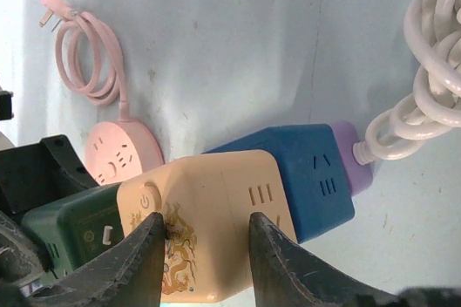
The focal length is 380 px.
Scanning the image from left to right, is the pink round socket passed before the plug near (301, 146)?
yes

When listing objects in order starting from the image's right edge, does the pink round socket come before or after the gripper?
after

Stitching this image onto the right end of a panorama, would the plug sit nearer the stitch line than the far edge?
no

